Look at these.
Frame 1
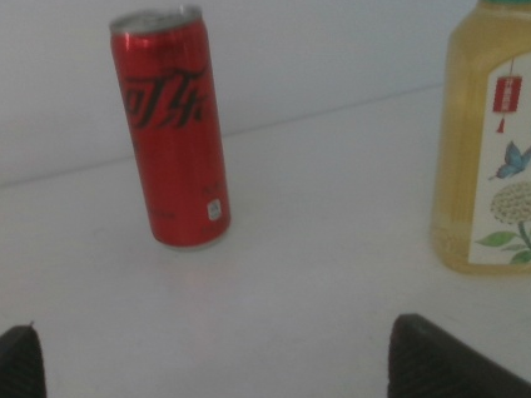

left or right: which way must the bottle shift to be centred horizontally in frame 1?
left

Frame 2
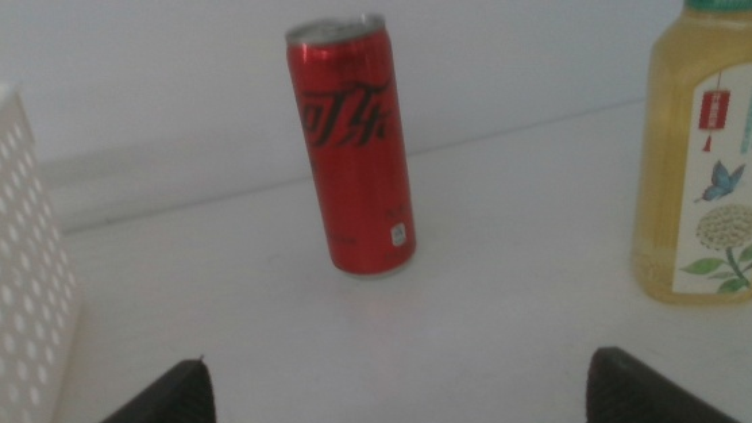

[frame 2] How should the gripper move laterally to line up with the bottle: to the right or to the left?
right

